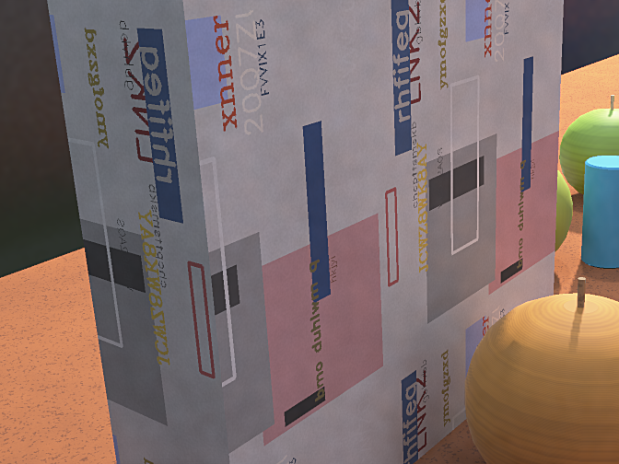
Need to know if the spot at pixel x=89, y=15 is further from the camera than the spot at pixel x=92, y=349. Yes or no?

No

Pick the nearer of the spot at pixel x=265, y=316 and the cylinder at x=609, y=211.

The spot at pixel x=265, y=316

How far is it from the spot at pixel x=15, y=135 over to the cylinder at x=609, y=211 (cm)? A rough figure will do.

43 cm

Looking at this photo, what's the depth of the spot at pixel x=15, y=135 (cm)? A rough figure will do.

67 cm

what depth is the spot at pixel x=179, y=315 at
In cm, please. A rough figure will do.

25 cm

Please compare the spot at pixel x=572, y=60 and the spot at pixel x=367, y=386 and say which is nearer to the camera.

The spot at pixel x=367, y=386

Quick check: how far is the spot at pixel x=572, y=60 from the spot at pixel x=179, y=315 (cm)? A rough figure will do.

126 cm

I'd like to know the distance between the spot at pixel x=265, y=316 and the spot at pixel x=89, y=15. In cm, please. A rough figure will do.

10 cm

